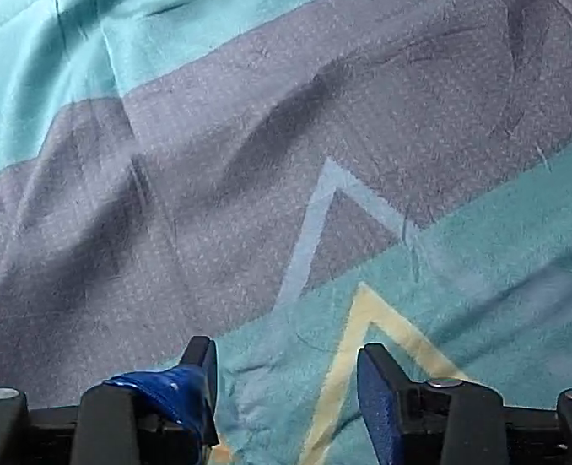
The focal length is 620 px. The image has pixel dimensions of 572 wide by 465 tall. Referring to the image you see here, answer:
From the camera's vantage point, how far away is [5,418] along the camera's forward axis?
0.08m

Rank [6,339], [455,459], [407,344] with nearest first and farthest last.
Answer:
1. [455,459]
2. [407,344]
3. [6,339]

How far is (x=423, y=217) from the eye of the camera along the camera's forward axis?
10.50 inches

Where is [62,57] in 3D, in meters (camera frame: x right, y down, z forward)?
(-0.142, -0.109, 0.371)

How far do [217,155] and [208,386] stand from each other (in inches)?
7.67

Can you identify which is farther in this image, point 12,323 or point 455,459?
point 12,323

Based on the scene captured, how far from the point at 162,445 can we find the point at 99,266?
0.21 m

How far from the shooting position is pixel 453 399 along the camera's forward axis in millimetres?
90

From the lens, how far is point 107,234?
0.29m

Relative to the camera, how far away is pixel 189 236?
0.29 metres

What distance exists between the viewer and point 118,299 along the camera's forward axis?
0.28 metres

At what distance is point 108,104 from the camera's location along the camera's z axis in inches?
13.35

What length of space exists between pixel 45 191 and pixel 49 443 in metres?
0.24

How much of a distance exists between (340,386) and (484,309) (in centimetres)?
6.5

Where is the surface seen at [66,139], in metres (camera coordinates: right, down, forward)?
(-0.118, -0.049, 0.320)

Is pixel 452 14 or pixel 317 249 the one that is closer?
pixel 317 249

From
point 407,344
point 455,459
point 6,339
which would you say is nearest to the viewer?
point 455,459

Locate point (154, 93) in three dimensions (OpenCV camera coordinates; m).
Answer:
(-0.074, -0.078, 0.342)

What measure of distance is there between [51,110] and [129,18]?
0.255ft

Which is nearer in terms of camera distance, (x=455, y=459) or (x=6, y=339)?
(x=455, y=459)

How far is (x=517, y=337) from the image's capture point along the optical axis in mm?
232

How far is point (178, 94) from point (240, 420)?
18.4cm

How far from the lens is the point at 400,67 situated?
30.2 cm
